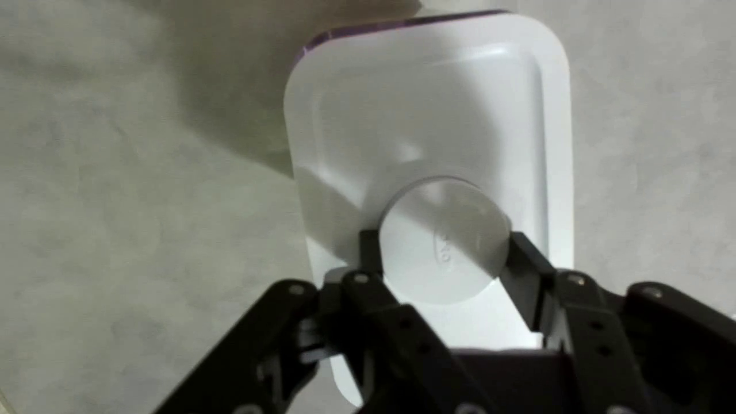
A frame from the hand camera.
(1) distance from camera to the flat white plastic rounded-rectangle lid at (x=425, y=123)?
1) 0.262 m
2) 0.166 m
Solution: 2) 0.166 m
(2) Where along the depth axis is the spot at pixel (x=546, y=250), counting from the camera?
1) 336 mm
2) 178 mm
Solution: 2) 178 mm
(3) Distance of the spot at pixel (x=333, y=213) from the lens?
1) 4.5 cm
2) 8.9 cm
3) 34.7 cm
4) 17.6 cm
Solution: 4) 17.6 cm
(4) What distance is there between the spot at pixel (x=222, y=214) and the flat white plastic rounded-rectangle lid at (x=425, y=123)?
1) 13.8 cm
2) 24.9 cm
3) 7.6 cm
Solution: 2) 24.9 cm
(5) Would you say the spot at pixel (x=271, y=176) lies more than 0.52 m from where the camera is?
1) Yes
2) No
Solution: 2) No
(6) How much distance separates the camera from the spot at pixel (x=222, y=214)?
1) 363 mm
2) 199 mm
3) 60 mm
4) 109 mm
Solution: 1) 363 mm
